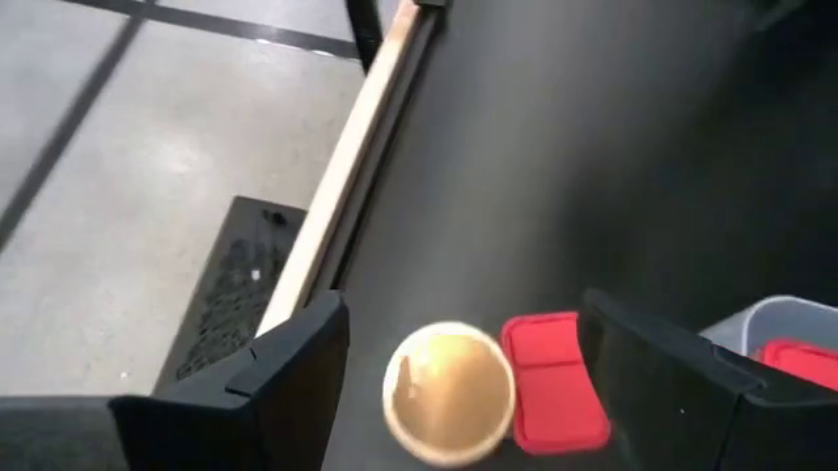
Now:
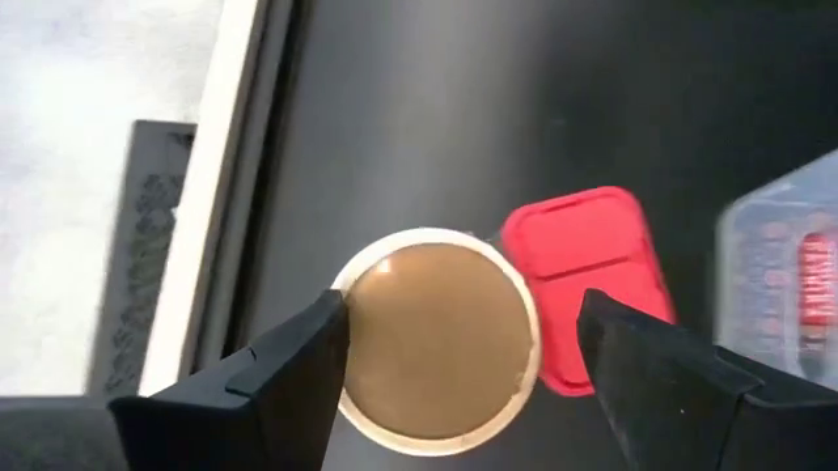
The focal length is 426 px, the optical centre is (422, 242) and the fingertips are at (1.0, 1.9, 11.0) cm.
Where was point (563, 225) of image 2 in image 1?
[542, 333]
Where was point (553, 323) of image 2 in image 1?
[525, 397]
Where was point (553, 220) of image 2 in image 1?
[536, 329]
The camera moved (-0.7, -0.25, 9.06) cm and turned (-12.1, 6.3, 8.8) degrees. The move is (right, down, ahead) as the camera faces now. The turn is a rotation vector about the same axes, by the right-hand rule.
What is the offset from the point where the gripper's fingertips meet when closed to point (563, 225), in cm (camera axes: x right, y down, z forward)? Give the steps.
Match in image 1: (542, 333)
Lens distortion: small
Without the rotation = (542, 333) rotated by (12.1, -6.3, -8.8) degrees = (496, 226)
Parallax in x = 496 − 563 = -67 px
Pixels from centre = 496 − 422 = 74 px
Depth = (focal length × move right − pixels from centre × move ahead) ÷ parallax = (426 × (-0.7) − 74 × 9.06) ÷ (-67) = (-298.2 − 670.44) ÷ (-67) = -968.64 ÷ (-67) = 14.5 cm
Right of the camera = (x − centre x) × depth ÷ focal length = (563 − 422) × 14.5 ÷ 426 = 4.8 cm
Down from the camera = (y − centre y) × depth ÷ focal length = (225 − 242) × 14.5 ÷ 426 = -0.6 cm
Offset = (right, down, depth) − fingertips = (4.8, -0.6, 14.5) − (1.0, 1.9, 11.0) = (3.8, -2.5, 3.5) cm
Would the fingertips close on that exact spot? no
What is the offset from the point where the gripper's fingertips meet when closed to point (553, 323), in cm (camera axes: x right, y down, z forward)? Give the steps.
Match in image 1: (525, 397)
Lens distortion: small
Without the rotation = (525, 397) rotated by (12.1, -6.3, -8.8) degrees = (487, 287)
Parallax in x = 487 − 553 = -66 px
Pixels from centre = 487 − 422 = 65 px
Depth = (focal length × move right − pixels from centre × move ahead) ÷ parallax = (426 × (-0.7) − 65 × 9.06) ÷ (-66) = (-298.2 − 588.9) ÷ (-66) = -887.1 ÷ (-66) = 13.4 cm
Right of the camera = (x − centre x) × depth ÷ focal length = (553 − 422) × 13.4 ÷ 426 = 4.1 cm
Down from the camera = (y − centre y) × depth ÷ focal length = (323 − 242) × 13.4 ÷ 426 = 2.5 cm
Offset = (right, down, depth) − fingertips = (4.1, 2.5, 13.4) − (1.0, 1.9, 11.0) = (3.1, 0.6, 2.4) cm
Would the fingertips close on that exact spot? no
